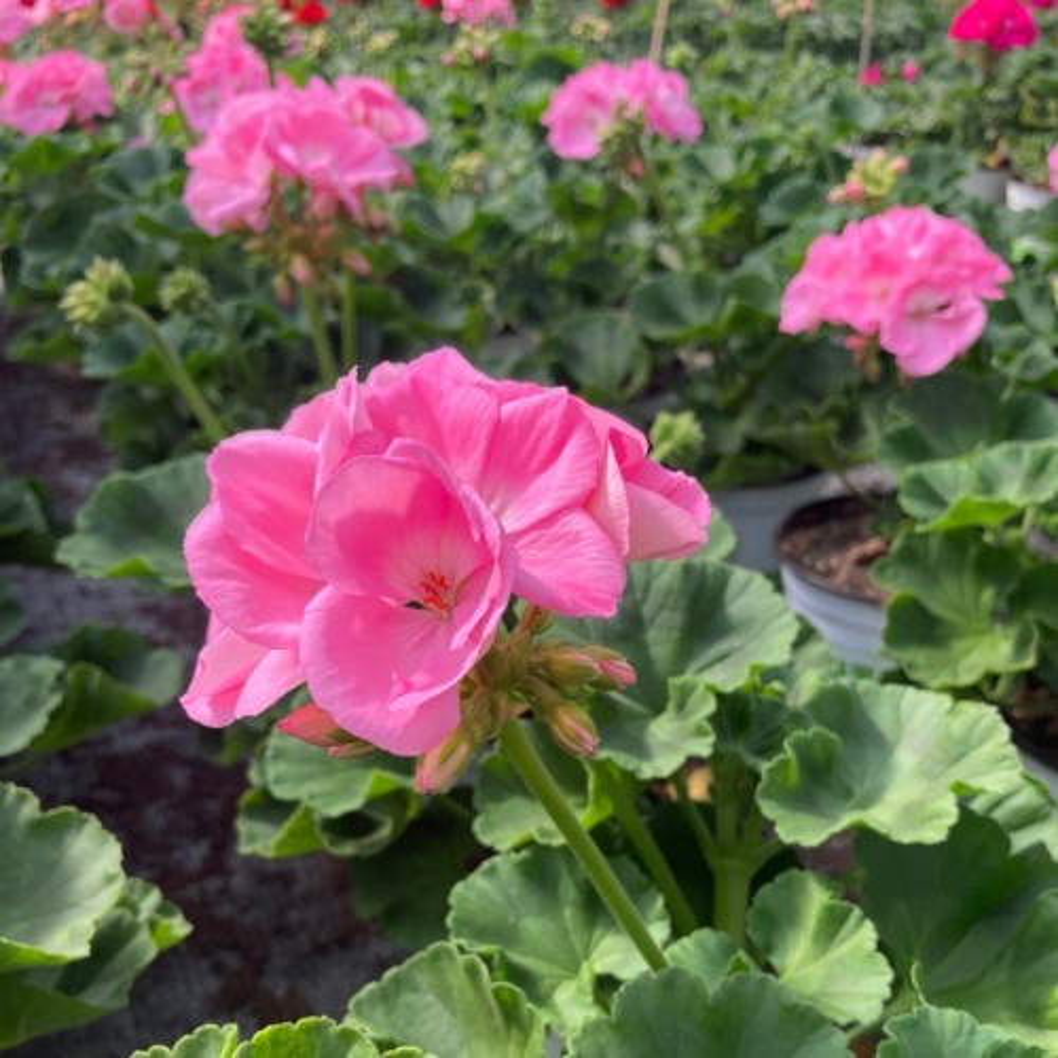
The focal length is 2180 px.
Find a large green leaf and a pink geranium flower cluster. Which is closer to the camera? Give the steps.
Large green leaf: pixel (885, 764), depth ≈ 60.1 cm
Pink geranium flower cluster: pixel (415, 540), depth ≈ 42.4 cm
Depths: 42.4 < 60.1
Closer to the camera: pink geranium flower cluster
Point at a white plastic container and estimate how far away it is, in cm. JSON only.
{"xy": [764, 515], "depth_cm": 102.9}
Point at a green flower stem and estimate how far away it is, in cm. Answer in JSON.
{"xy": [578, 838], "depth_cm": 48.5}
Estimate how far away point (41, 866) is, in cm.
61.2
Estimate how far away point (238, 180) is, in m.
0.821
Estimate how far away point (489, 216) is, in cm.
113.2
